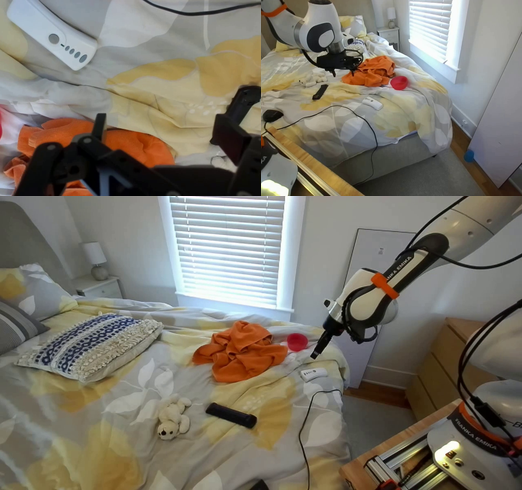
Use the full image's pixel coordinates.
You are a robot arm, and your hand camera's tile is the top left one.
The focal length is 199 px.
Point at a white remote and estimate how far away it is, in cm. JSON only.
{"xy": [36, 25], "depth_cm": 28.1}
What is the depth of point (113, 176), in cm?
9.0
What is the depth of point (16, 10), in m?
0.27
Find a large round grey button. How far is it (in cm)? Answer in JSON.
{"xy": [53, 38], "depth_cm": 29.1}
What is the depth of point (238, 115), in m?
0.44
